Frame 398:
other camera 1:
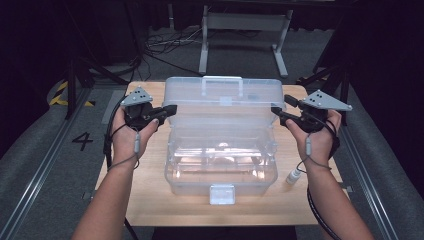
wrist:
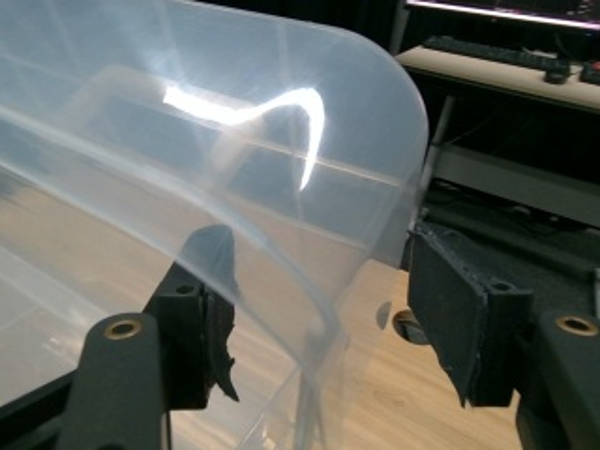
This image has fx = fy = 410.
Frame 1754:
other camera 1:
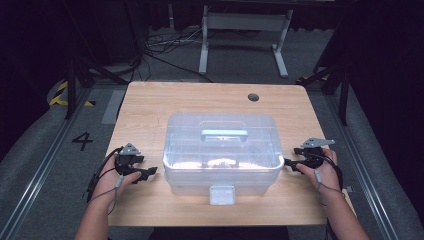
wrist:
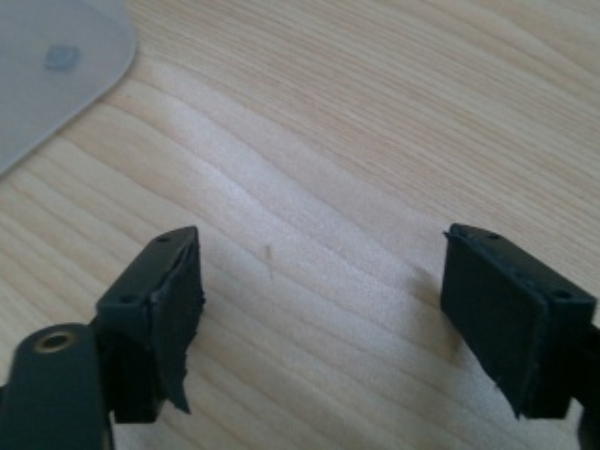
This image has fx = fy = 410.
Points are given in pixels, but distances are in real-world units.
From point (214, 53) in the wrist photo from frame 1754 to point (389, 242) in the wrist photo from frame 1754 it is 9.4 cm.
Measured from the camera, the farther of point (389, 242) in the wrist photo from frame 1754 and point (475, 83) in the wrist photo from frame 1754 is point (475, 83) in the wrist photo from frame 1754.
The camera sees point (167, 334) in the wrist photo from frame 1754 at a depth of 6.7 cm.
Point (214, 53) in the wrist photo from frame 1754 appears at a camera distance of 14.8 cm.
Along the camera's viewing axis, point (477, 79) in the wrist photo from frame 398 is 103.8 cm out.
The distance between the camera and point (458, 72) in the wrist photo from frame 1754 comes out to 14.6 cm.
